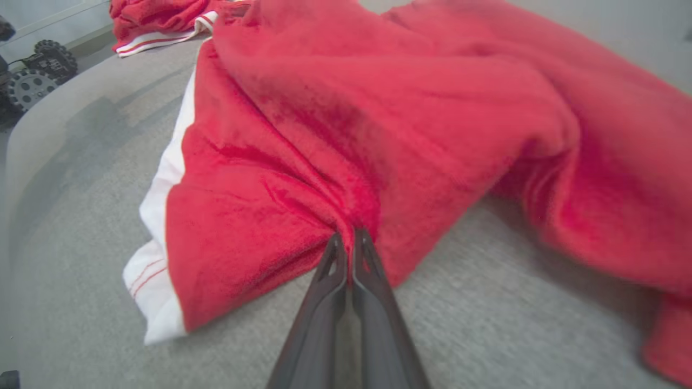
Say which is nearer to the lens: the surface at (97, 203) or the surface at (636, 373).
A: the surface at (636, 373)
B: the surface at (97, 203)

A

I'm trying to tell which is farther from the camera, the surface at (184, 372) or the surface at (508, 373).
A: the surface at (508, 373)
B: the surface at (184, 372)

B

How far does the surface at (566, 334) lie from the point of view of this shot?
A: 7.8 centimeters
B: 2.0 centimeters
C: 4.0 centimeters
D: 15.3 centimeters

A

Give me the depth of the surface at (507, 370).
A: 7.6 centimeters
B: 11.3 centimeters
C: 5.1 centimeters

A

The surface at (489, 279) — depth?
A: 9.1 centimeters
B: 15.7 centimeters

A

